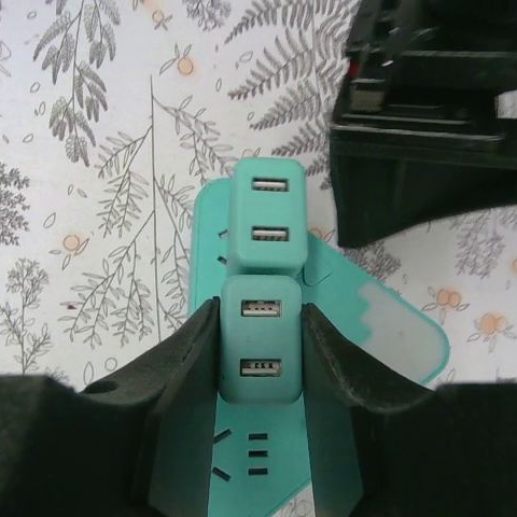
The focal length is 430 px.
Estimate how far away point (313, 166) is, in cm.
23.6
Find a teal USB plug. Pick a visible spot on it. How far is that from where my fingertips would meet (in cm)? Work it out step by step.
Where the fingertips would meet: at (261, 311), depth ≈ 14.9 cm
Teal USB plug: at (267, 225), depth ≈ 13.7 cm
Forward = object depth − fingertip depth = 13.7 − 14.9 = -1.2 cm
Right of the fingertips ≈ 0.2 cm
Down from the fingertips ≈ -2.9 cm
Straight-line distance = √(forward² + right² + down²) = √((-1.2)² + 0.2² + (-2.9)²) = 3.1 cm
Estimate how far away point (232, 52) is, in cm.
22.5
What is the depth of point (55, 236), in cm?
20.3
